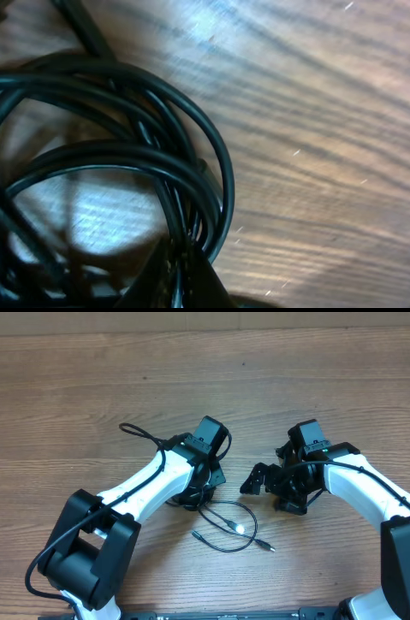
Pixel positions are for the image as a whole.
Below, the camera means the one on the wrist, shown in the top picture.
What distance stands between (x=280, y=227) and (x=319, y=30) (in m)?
0.083

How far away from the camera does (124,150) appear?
91 millimetres

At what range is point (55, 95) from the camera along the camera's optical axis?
84mm

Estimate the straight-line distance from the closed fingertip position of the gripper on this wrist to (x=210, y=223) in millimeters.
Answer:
19

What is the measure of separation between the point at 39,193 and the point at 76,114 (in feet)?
0.111

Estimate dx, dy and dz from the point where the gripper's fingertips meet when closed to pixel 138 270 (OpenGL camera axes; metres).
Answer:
(-0.020, -0.016, -0.023)

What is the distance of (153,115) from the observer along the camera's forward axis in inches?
3.68

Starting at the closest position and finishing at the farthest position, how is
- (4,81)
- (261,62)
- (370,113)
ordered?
(4,81)
(261,62)
(370,113)

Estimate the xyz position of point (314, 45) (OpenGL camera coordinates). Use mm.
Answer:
(39, 39, -104)

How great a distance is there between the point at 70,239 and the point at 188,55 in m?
0.083

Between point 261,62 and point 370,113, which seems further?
point 370,113

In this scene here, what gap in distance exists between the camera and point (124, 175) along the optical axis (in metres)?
0.102

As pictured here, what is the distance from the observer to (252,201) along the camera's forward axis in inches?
4.78

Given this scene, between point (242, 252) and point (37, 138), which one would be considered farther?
point (242, 252)

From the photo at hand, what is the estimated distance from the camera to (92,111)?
0.089 metres

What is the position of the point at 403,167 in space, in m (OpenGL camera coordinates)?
(0.092, -0.007, -0.137)

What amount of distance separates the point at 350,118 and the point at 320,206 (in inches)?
1.63

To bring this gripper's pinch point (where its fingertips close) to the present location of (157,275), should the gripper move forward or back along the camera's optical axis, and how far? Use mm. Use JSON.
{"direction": "back", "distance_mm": 29}

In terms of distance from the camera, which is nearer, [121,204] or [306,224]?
[121,204]

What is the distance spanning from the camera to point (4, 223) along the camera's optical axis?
8.7 centimetres

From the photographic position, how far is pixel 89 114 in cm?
8.8

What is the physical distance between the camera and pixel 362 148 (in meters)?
0.126

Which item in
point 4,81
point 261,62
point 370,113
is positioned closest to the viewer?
point 4,81

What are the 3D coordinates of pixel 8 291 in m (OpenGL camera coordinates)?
(-0.075, -0.052, -0.099)

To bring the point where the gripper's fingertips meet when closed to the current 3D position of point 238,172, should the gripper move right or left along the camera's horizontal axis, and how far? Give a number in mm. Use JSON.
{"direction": "right", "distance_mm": 22}

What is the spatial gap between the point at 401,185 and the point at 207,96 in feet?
0.352

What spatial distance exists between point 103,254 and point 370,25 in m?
0.136
